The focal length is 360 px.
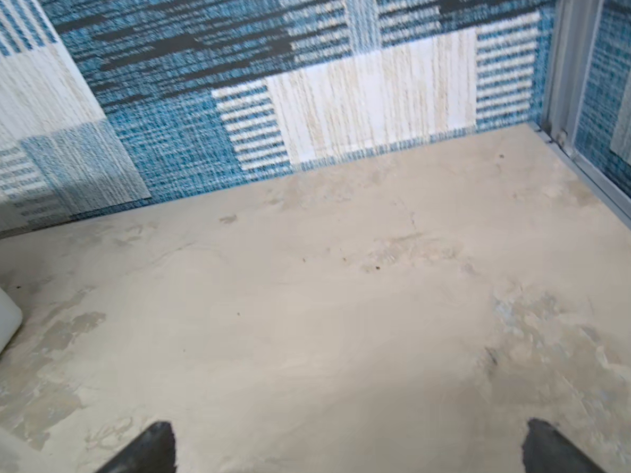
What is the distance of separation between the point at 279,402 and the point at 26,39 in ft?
1.552

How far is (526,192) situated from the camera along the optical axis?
0.330 metres

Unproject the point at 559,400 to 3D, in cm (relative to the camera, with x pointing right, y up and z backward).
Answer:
(14.3, -9.0, -19.6)

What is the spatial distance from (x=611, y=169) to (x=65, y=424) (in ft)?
1.822

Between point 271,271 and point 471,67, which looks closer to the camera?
point 271,271

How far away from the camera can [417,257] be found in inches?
12.09

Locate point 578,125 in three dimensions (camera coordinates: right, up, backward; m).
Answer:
(0.329, 0.129, -0.418)

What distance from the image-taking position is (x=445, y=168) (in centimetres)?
39.2

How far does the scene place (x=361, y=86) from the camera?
0.444 m

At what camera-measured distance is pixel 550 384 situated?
203mm

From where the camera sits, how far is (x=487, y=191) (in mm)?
347

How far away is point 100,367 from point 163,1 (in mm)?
352

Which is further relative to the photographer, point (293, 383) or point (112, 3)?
point (112, 3)

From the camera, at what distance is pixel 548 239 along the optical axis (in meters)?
0.282

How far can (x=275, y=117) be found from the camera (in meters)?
0.473

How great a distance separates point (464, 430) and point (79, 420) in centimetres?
26.8

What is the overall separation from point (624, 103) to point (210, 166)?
0.492 m

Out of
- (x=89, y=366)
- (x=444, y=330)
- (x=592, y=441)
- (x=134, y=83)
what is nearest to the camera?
(x=592, y=441)

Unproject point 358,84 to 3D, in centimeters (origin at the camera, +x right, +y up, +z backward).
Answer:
(5.5, 17.5, -44.4)

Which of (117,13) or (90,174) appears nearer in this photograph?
(117,13)

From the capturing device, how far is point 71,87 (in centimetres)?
46.8

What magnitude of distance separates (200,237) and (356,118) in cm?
23.8

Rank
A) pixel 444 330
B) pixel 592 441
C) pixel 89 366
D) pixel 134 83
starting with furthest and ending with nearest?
pixel 134 83 > pixel 89 366 > pixel 444 330 > pixel 592 441
